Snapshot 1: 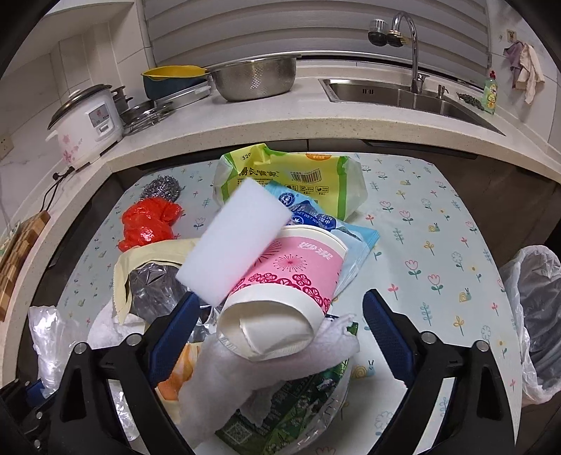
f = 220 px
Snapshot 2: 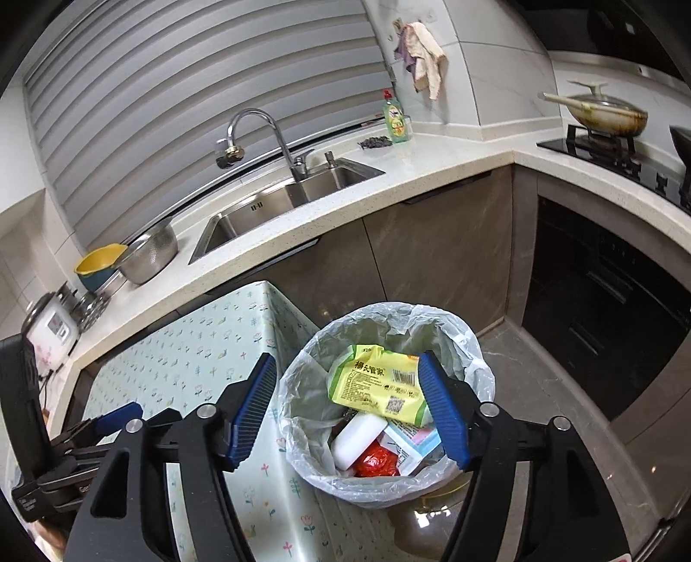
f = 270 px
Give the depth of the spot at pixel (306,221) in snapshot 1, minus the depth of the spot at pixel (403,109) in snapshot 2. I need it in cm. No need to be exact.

-82 cm

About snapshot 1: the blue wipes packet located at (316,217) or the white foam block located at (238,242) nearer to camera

the white foam block

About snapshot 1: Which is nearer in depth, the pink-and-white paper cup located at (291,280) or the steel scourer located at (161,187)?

the pink-and-white paper cup

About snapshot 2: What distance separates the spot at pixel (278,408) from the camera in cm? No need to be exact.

30 cm

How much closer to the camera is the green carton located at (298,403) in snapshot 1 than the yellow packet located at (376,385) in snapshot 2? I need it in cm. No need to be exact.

23 cm

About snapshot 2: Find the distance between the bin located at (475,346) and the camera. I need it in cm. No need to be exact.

27 cm

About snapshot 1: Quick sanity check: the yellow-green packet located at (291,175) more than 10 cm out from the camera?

yes

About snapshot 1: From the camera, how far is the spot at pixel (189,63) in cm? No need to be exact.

69 cm

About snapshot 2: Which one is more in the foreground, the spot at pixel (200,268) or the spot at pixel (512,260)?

the spot at pixel (200,268)

